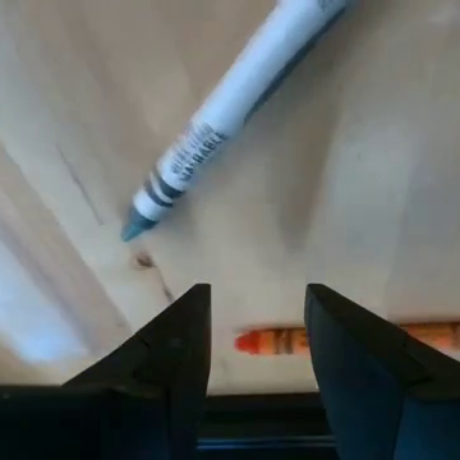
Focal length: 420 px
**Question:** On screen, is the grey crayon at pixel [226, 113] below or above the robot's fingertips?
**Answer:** above

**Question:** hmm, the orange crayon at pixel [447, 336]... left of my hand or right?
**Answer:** right

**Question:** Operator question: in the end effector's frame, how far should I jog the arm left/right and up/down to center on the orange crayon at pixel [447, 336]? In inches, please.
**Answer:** right by 2.5 in, down by 1.0 in

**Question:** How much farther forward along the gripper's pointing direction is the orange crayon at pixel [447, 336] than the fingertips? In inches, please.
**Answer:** 0.9 in

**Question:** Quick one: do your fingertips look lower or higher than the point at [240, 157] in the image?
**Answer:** lower

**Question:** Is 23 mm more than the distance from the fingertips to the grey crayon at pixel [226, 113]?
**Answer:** no

